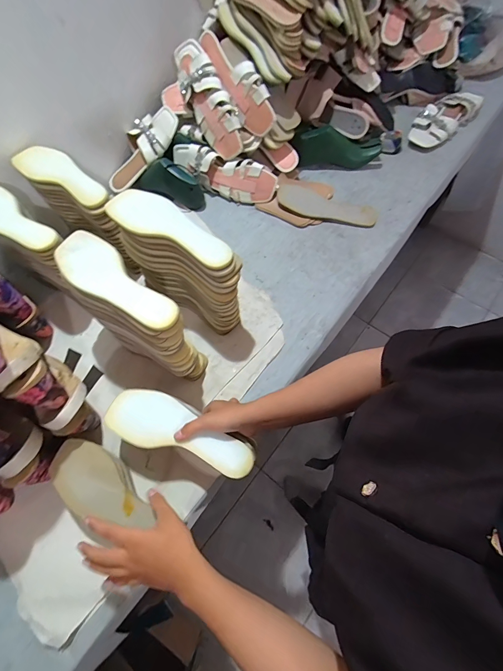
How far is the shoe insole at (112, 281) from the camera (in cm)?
48.5
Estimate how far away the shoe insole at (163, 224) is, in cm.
52.9
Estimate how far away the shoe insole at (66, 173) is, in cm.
61.7
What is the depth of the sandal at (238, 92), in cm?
73.5
